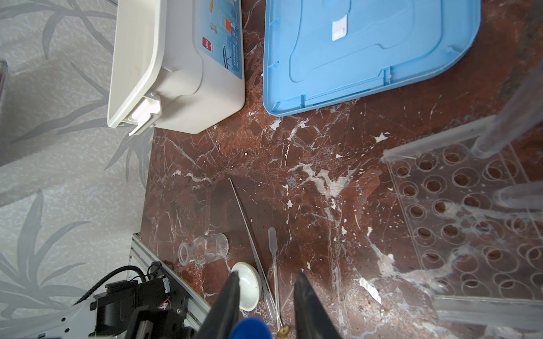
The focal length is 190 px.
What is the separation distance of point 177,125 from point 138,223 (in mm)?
509

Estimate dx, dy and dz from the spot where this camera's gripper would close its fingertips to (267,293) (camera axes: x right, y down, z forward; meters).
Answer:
(0.006, 0.128, 0.202)

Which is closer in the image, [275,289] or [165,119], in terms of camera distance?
[275,289]

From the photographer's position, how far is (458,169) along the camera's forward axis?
173 millimetres

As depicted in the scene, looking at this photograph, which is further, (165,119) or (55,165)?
(55,165)

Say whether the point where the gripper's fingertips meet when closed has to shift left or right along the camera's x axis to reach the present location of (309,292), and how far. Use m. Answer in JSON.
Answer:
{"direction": "right", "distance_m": 0.019}

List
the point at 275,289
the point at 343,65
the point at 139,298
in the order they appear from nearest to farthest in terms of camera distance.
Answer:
the point at 343,65, the point at 275,289, the point at 139,298

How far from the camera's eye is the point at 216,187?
0.409 meters

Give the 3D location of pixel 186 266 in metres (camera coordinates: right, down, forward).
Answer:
(-0.184, 0.214, 0.454)

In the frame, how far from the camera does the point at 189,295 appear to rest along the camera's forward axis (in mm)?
434

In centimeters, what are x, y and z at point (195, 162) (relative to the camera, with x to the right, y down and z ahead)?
(-17.0, -2.0, 47.5)

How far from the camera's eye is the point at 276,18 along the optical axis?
33.1 cm

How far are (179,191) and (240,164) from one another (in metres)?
0.243

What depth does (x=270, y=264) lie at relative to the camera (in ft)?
0.981

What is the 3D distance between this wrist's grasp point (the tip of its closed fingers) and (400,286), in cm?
18.1

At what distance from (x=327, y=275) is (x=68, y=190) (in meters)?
0.753

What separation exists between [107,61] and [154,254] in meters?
0.599

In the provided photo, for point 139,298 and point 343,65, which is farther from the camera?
point 139,298

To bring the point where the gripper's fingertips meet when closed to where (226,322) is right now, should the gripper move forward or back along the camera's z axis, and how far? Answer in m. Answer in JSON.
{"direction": "back", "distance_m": 0.029}

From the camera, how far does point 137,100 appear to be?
27.6 cm

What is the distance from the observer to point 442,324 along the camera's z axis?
171mm

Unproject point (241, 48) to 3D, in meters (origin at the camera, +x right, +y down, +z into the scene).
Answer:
(-0.045, -0.225, 0.376)

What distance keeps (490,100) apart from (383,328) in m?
0.225

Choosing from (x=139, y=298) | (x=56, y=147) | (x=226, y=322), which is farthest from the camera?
(x=56, y=147)

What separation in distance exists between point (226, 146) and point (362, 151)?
0.862 ft

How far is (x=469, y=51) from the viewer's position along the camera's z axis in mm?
178

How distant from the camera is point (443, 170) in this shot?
0.587ft
